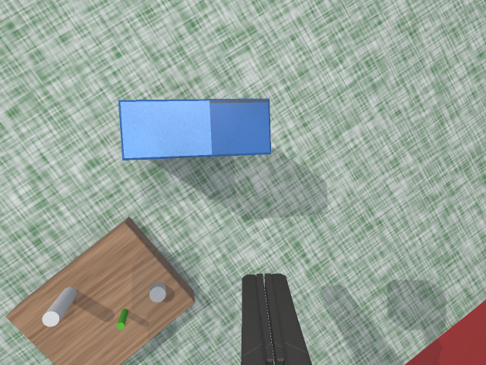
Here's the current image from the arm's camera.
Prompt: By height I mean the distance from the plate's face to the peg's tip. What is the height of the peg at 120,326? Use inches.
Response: 0.7

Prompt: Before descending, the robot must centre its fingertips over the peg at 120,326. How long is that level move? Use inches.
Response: 3.1

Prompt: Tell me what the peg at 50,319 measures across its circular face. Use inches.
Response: 0.3

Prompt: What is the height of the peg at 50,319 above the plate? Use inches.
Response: 1.3

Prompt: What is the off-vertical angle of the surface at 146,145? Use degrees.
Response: 90

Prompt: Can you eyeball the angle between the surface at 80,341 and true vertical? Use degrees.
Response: 90

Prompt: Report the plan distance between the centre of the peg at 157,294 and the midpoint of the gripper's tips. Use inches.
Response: 2.2

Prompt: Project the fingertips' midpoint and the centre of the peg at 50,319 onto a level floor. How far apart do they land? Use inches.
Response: 3.9

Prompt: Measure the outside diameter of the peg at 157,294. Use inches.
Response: 0.4

